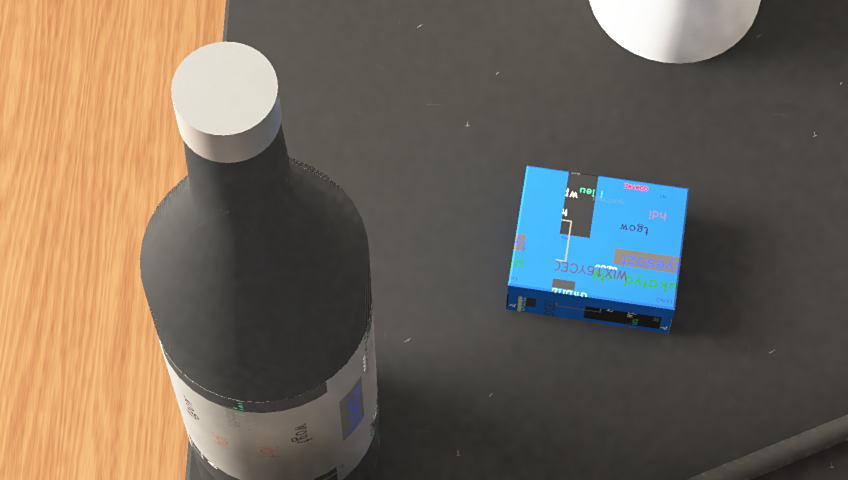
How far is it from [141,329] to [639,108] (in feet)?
3.447

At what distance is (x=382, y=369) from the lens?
34.46 inches

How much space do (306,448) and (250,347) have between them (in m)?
0.098

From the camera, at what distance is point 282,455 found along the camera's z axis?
0.761 m

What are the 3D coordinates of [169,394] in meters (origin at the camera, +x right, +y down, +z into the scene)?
(-0.229, 0.139, 1.881)

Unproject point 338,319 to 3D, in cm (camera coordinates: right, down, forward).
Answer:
(-2.8, 2.6, 68.1)

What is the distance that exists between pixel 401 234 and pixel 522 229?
5.8cm

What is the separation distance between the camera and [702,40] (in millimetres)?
920

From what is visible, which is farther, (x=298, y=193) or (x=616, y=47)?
(x=616, y=47)

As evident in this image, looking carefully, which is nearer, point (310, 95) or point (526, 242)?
point (526, 242)

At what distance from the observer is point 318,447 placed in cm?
76.5

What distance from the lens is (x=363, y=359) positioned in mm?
736

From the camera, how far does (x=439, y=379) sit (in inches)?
34.39

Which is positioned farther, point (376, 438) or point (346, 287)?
point (376, 438)

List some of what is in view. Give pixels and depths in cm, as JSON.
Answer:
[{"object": "box", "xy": [598, 249], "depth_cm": 86.9}]

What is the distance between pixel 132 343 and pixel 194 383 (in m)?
1.203

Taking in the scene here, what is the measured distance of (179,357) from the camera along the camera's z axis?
700 mm

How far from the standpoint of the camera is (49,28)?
204.0cm
